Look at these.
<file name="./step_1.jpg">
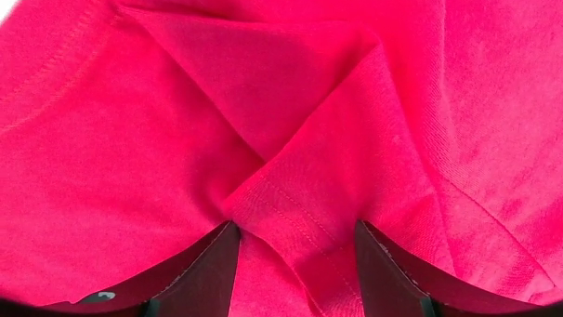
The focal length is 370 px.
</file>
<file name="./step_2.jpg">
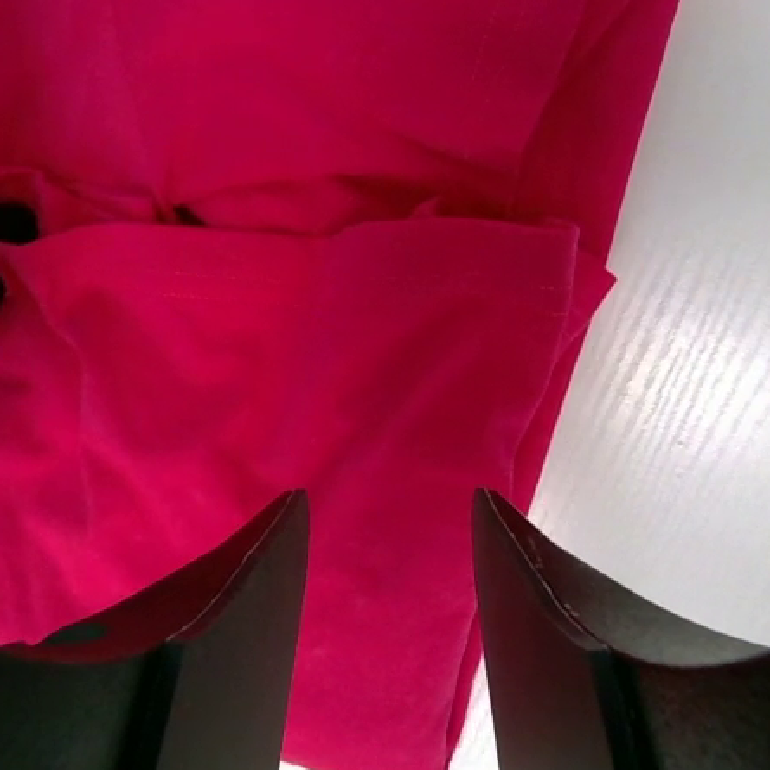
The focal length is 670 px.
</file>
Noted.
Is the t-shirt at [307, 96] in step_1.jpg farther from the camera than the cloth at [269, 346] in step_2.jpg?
No
